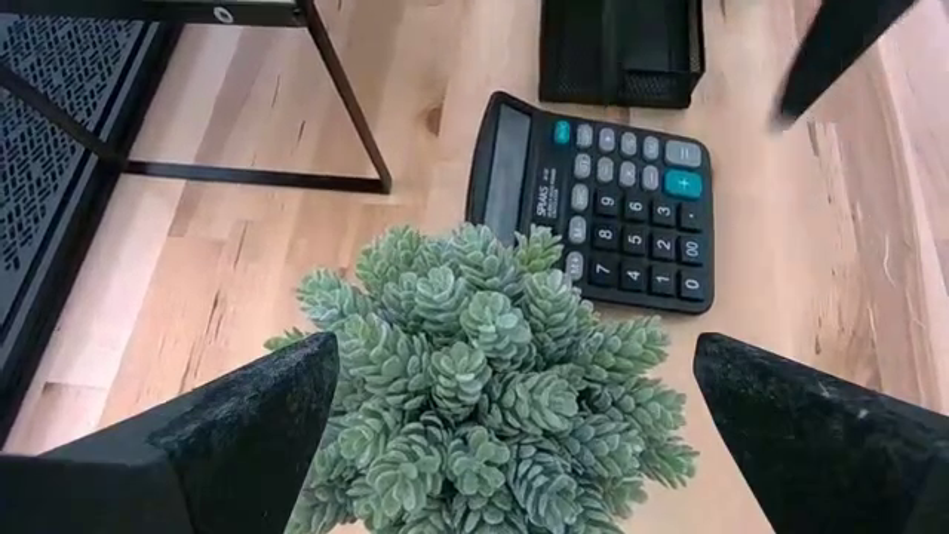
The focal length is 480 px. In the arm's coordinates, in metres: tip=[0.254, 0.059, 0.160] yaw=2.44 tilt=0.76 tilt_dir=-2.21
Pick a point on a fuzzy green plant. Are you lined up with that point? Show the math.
Fuzzy green plant: pixel (490, 370)
Going straight down, the gripper lands at: (520, 382)
Gap right in the image ≈ -0.009 m
Gap up in the image ≈ 0.004 m
Image right, in the arm's axes = (cos(yaw), sin(yaw)) = (cos(2.44), sin(2.44)) = (-0.764, 0.645)
Image up, in the arm's axes = (-sin(yaw), cos(yaw)) = (-0.645, -0.764)
Move = gap right × image right + gap up × image up = -0.009 × (-0.764, 0.645) + 0.004 × (-0.645, -0.764) = (0.004, -0.009) m
Target = tip + move = (0.254, 0.059) + (0.004, -0.009) = (0.258, 0.050) m
Length of the move = √(0.004² + (-0.009)²) = 0.010 m
Lined up (within 0.02 m)? 0.010 < 0.02, so yes
